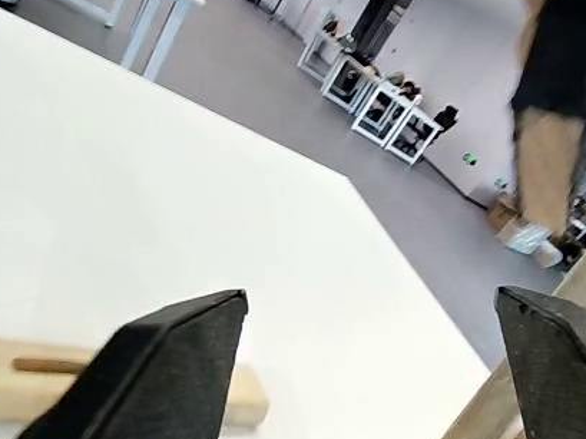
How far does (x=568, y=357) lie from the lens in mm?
60

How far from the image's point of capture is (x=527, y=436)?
73 mm

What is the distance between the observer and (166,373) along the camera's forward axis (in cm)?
6.7

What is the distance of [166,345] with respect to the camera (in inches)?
2.71

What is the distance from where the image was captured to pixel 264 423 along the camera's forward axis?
264mm

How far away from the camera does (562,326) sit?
0.06m

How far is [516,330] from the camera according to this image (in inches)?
3.24
